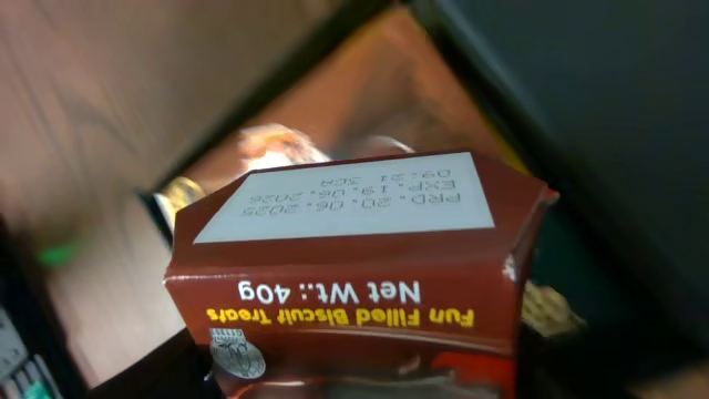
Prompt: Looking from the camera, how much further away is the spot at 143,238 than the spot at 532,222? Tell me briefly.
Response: 0.251 metres farther.

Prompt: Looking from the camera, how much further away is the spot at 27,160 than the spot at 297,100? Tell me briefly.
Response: 0.202 metres farther.

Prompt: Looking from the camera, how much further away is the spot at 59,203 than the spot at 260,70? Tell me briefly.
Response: 0.087 metres farther.

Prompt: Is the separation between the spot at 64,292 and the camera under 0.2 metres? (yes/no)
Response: no

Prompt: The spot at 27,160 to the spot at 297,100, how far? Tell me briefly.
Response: Around 0.366 metres, point to point.

